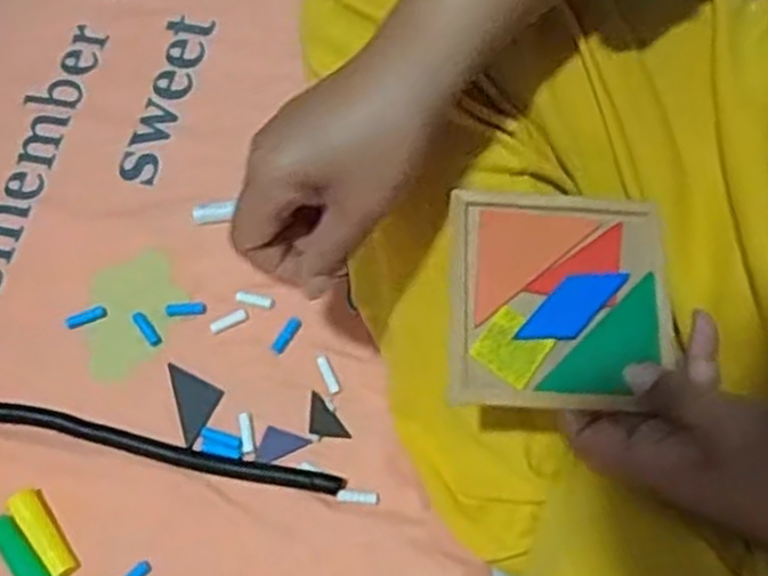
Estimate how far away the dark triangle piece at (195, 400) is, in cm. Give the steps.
Opposite edges: (187, 371), (187, 447)
Real span ≈ 4.9 cm
Apparent span = 447 − 371 = 76 px
Focal length ≈ 870 px
Depth = focal length × real span / apparent span = 870 × 4.9 / 76 = 56.1 cm
